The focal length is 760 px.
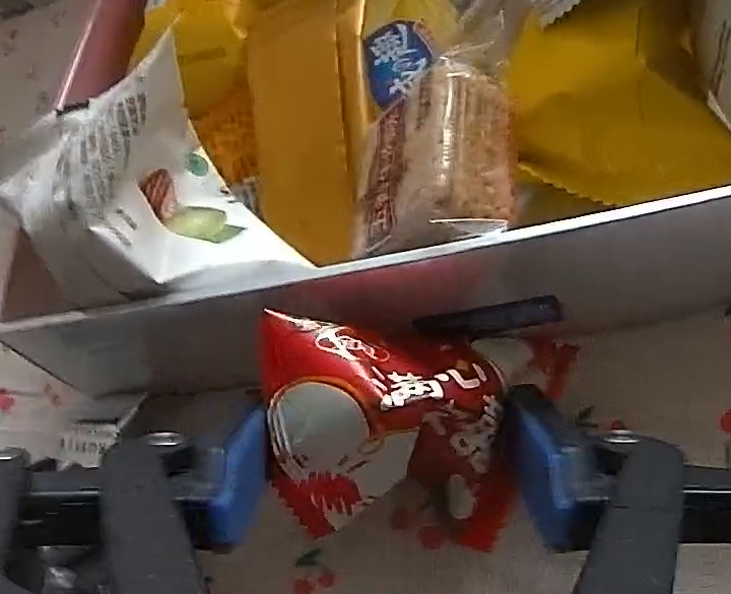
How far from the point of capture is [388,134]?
0.553 ft

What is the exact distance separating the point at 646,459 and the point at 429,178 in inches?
3.01

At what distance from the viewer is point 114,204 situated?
6.27 inches

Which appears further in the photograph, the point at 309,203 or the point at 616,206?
the point at 309,203

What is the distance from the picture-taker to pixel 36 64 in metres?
0.34

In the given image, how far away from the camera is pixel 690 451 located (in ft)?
0.49

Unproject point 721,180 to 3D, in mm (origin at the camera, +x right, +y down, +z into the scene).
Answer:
(74, -23, 144)

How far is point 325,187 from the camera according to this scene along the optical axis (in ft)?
0.61

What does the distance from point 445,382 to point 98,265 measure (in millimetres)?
82

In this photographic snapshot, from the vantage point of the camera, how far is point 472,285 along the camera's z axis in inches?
5.95

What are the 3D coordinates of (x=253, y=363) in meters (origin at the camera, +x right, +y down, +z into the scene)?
(-0.027, 0.016, 0.184)

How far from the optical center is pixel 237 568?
0.18 metres

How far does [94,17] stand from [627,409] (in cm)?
21.4

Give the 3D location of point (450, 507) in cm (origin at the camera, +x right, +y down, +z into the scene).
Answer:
(1.8, 4.7, 16.3)

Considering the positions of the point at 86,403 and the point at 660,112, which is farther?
the point at 86,403

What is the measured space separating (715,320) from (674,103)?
0.05m

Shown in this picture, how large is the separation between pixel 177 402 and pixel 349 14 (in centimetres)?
12.0

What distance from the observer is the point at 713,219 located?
0.434 feet

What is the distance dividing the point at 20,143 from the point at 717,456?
186 mm

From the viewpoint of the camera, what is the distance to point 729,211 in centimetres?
13.0

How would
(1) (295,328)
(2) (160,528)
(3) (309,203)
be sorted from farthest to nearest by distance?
1. (3) (309,203)
2. (1) (295,328)
3. (2) (160,528)

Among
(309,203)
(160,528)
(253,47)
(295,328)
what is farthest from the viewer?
(253,47)

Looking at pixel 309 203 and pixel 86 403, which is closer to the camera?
pixel 309 203
